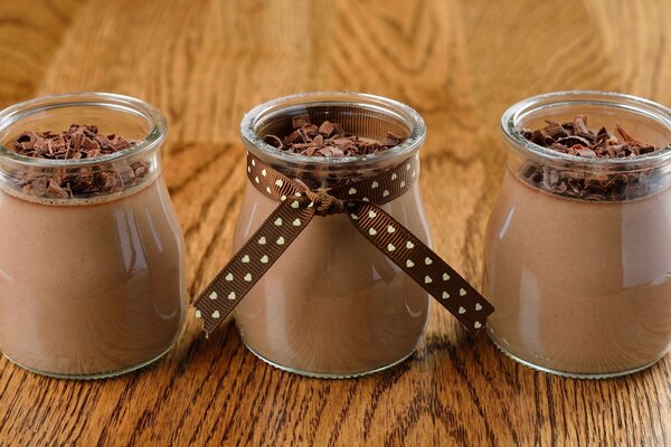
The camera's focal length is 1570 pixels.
Prompt: Tell me if the chocolate mousse dessert located at (332, 266) would slide into a 0.046 m opening without touching the sides.
Response: No

Prompt: What is the Euclidean distance between the glass jar located at (583, 241) and the chocolate mousse dessert located at (332, 266) (meters)?
Response: 0.086 m

Prompt: Where along the depth axis is the chocolate dessert in jar located at (334, 238), counting from the camera (meters)?
Response: 0.531 m

Prompt: I'd like the distance from the camera to the chocolate mousse dessert located at (332, 266). Report lengths in meters.
Response: 0.533 m

Prompt: Tell me if the glass jar located at (583, 241) would slide into a 0.1 m opening without touching the sides.
Response: Yes

